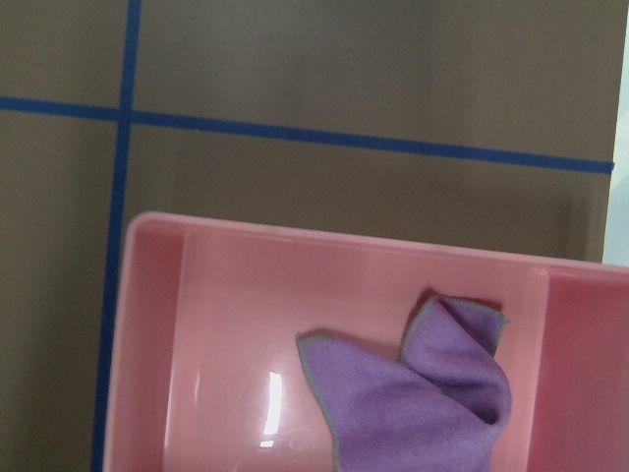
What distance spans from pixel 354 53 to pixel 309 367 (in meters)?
0.26

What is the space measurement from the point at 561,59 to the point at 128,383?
41.1cm

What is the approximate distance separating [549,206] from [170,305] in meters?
0.32

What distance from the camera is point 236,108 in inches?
14.34

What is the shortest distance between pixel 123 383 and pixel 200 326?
0.10 meters

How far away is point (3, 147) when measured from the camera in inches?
13.99

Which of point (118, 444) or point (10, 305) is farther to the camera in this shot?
point (10, 305)

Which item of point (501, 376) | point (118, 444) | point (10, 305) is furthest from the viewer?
point (10, 305)

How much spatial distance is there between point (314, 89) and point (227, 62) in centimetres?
7.3

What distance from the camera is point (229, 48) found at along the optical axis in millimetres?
362

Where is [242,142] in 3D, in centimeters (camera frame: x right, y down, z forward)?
(-5.9, -7.4, 36.5)

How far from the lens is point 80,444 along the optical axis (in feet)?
1.20

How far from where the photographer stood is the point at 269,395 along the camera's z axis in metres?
0.37

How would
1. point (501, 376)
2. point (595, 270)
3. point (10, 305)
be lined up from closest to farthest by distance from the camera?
point (595, 270) < point (501, 376) < point (10, 305)

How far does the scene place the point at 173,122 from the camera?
0.36 m

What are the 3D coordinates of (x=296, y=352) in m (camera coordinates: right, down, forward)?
(-0.016, 0.096, 0.370)

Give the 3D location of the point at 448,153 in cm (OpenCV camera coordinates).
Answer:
(11.0, -6.7, 37.5)

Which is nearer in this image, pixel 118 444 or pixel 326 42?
pixel 118 444

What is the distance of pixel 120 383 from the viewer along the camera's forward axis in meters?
0.27

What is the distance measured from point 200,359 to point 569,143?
1.160 feet

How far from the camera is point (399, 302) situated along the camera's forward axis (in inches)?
14.77

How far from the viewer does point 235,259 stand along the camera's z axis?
364 mm
